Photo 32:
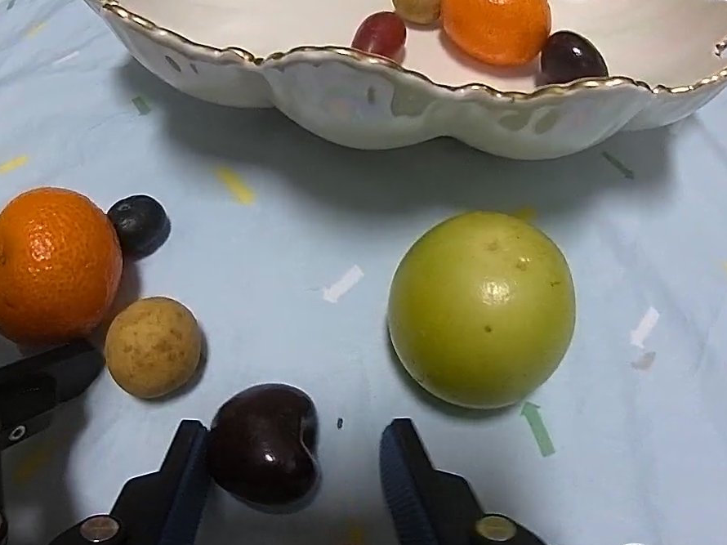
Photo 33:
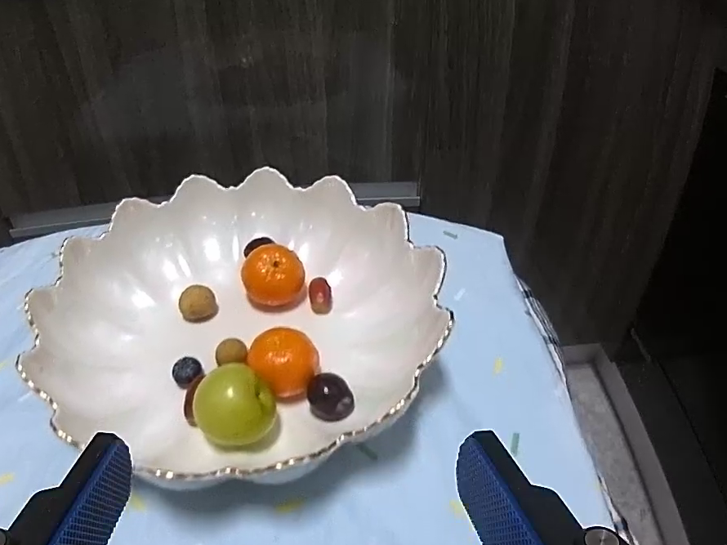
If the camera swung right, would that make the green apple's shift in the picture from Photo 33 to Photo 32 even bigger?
No.
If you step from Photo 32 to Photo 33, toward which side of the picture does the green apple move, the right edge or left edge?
Left edge.
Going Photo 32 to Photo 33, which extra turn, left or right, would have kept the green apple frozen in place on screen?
Left.
